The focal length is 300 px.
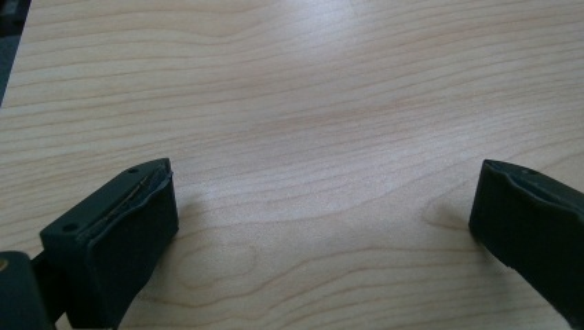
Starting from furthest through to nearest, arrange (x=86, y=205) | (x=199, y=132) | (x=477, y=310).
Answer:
(x=199, y=132) > (x=477, y=310) > (x=86, y=205)

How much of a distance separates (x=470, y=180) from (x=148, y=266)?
10.4cm

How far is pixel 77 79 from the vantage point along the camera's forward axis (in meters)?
0.122

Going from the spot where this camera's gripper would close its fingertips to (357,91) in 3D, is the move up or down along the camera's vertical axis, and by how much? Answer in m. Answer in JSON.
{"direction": "up", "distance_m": 0.031}

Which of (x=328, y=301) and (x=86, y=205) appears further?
(x=328, y=301)

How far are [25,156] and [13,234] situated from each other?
2.9 cm

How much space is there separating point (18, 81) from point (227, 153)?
0.095 metres

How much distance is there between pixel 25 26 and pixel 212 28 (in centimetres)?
8.4

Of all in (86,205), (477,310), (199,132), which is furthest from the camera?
(199,132)

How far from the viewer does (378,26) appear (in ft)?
0.436

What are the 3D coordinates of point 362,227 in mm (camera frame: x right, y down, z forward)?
(23, 20, 97)

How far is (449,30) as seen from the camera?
132 millimetres

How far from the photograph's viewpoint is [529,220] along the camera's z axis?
2.61 inches

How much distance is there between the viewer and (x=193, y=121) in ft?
0.371

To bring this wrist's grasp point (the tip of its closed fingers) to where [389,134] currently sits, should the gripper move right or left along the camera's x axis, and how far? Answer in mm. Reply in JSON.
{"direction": "right", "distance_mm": 26}

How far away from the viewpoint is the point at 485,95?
11.8 cm

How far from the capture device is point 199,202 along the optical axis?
0.101 meters

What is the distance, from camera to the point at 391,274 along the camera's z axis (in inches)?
3.59

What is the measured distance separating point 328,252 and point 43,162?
4.18 inches

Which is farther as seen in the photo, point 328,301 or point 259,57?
point 259,57

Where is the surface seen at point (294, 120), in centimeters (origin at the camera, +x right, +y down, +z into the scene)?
(0.1, -1.7, 11.3)

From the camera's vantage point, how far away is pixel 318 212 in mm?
99

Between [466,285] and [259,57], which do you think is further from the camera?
[259,57]

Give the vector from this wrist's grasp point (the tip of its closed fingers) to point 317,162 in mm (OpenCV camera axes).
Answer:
(-1, -3, -5)

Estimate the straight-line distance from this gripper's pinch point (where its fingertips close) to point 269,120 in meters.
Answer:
0.027

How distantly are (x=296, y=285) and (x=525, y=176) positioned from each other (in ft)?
0.219

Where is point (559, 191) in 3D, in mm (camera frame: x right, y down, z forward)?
(58, 6, 64)
